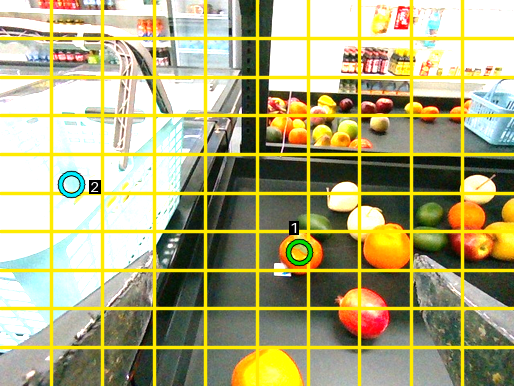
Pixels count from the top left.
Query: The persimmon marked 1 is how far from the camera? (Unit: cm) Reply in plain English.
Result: Around 63.5 centimetres.
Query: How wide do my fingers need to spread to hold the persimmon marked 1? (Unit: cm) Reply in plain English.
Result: I'd put it at 8.7 centimetres.
